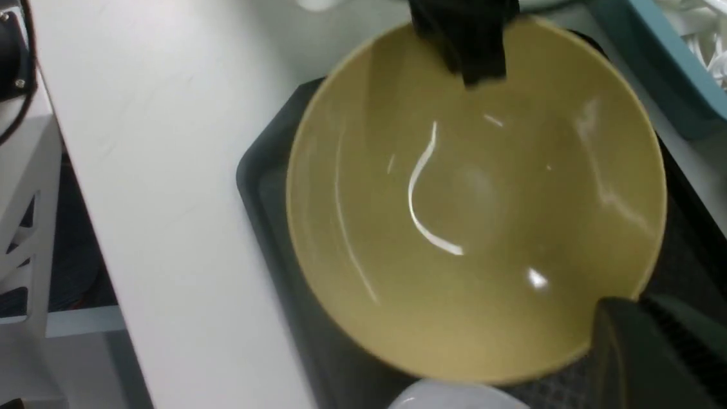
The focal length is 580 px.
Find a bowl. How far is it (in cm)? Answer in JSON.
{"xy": [476, 202], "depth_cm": 36.3}
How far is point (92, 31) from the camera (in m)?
0.47
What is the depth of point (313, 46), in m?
0.47
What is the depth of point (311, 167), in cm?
31.8
